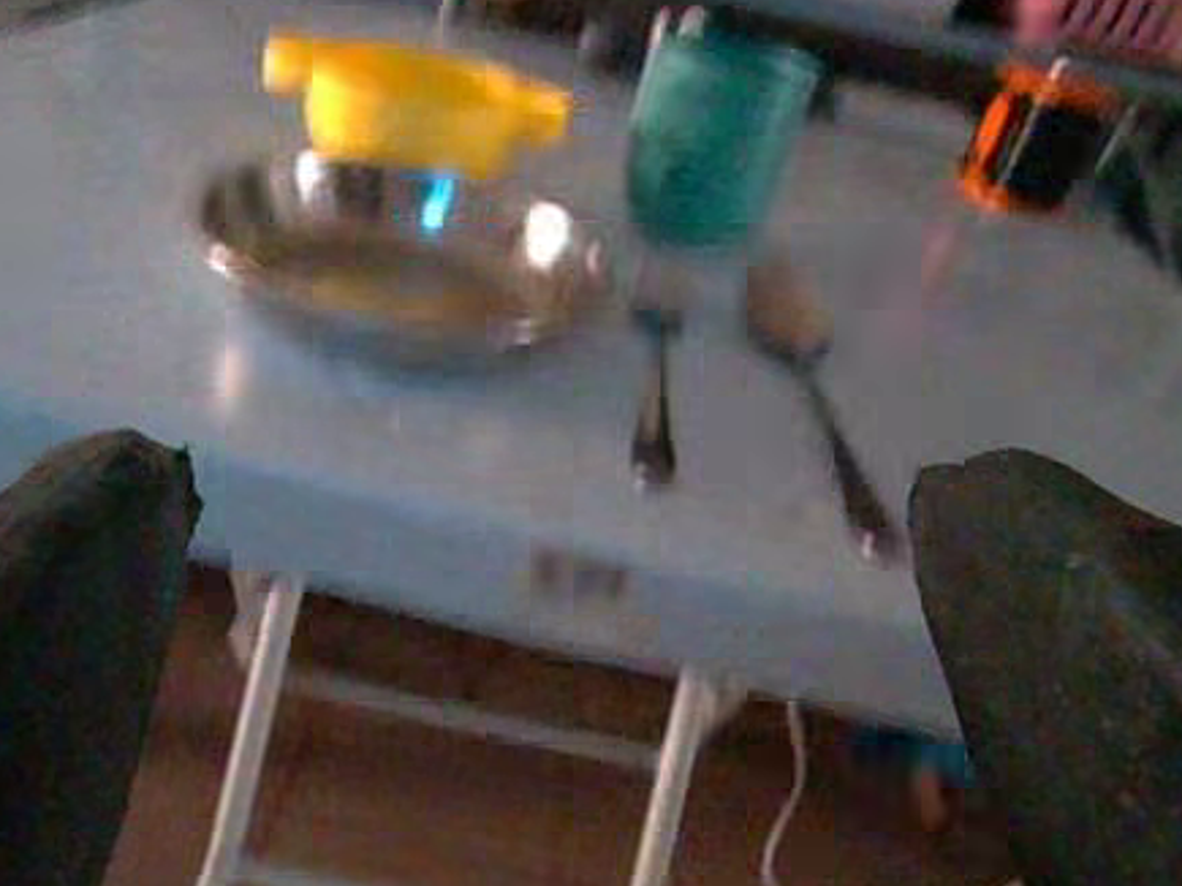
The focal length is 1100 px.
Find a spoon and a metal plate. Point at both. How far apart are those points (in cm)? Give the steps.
Spoon: at (786, 316), depth ~ 46.4 cm
Metal plate: at (398, 264), depth ~ 42.7 cm
Offset across the image ~ 16.2 cm
Depth offset = 46.4 - 42.7 = 3.7 cm
Distance = sqrt(offset across the image**2 + depth offset**2) = sqrt(16.2**2 + 3.7**2) = 16.6 cm
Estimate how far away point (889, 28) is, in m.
0.906
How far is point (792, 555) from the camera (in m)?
0.310
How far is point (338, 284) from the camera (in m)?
0.403
